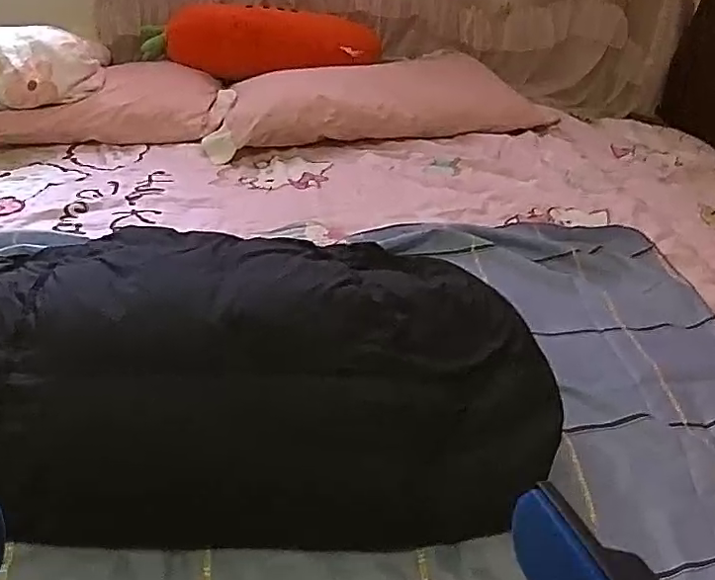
Along the viewing direction, how far away is the point at [368, 348] (centimeters)? Round it.
Answer:
44
Which is farther away in this picture, the point at [545, 11] or the point at [337, 155]?
Answer:
point at [545, 11]
How far into the scene is the point at [132, 388], counting from the camera (centimeters)? Round it.
Answer:
39
what is distance between the point at [368, 348] and the point at [132, 388]
I need it in centimeters. Round it.
Answer:
17
Please report the distance between the lens and the point at [466, 373]. I need it in centimeters. Round it.
Answer:
45
How much is the distance from the point at [453, 2] to the point at [337, 155] (centimeters)? Round it.
Answer:
64
What's the distance between the point at [545, 11] and the point at [668, 460] (centimeters)? Round it.
Answer:
126
